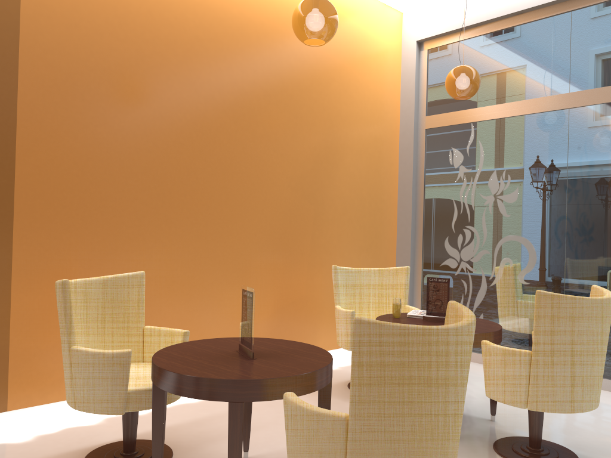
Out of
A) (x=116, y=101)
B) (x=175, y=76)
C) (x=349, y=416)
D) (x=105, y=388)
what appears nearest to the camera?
(x=349, y=416)

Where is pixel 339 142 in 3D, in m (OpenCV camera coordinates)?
(0.35, -0.89, 5.44)

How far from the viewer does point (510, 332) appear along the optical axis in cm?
520

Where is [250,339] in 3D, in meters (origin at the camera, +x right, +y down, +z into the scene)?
(-0.26, 0.53, 2.55)

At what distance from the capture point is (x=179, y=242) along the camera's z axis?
419cm

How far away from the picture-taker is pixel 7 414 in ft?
11.4

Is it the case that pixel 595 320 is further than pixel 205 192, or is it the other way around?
pixel 205 192

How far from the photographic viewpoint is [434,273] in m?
5.84

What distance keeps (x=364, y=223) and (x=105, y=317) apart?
10.5 ft

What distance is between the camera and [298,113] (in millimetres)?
5037

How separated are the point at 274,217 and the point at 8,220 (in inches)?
86.1

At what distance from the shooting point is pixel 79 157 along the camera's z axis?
365 cm

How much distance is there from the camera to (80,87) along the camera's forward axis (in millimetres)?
3645

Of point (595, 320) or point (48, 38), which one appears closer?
point (595, 320)

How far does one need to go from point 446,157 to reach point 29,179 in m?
4.10

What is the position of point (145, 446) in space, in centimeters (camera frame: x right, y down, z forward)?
(-93, 127, 307)

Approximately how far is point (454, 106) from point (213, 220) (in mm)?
2988

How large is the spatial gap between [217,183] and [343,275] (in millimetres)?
1352

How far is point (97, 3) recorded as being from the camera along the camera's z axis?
3.71m

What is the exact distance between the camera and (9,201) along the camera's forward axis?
11.0 feet

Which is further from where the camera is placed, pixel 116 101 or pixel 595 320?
pixel 116 101

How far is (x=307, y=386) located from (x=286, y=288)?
267 cm

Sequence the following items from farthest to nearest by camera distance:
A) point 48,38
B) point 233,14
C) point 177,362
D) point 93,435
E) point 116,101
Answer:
point 233,14, point 116,101, point 48,38, point 93,435, point 177,362
